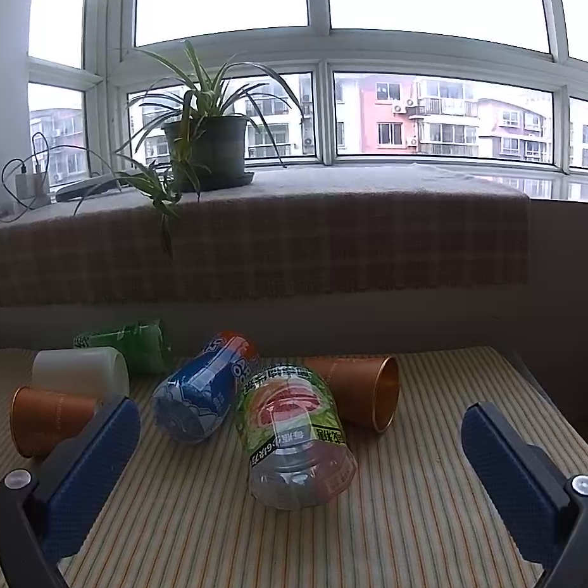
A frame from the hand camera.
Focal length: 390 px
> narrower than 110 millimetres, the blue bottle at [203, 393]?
Yes.
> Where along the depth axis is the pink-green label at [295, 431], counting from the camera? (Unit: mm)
252 millimetres.
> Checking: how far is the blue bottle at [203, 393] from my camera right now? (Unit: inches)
13.1 inches.
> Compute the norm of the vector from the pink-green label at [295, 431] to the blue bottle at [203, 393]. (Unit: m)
0.116 metres.
